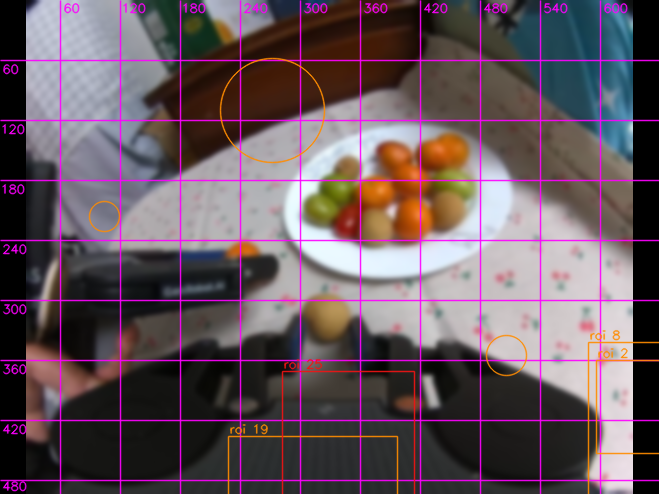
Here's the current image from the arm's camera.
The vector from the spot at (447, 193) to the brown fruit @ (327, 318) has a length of twelve centimetres.
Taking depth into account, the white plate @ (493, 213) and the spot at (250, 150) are thirty-three centimetres apart.
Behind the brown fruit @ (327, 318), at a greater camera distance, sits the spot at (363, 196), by seven centimetres.
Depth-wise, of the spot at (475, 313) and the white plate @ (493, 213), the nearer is the spot at (475, 313).
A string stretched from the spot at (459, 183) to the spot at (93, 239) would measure eighty-one centimetres.
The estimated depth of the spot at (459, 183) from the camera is nineteen centimetres.
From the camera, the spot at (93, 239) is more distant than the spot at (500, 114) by thirty-five centimetres.
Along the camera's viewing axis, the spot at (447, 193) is nineteen centimetres out.
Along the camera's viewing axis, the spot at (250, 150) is thirty-eight centimetres out.
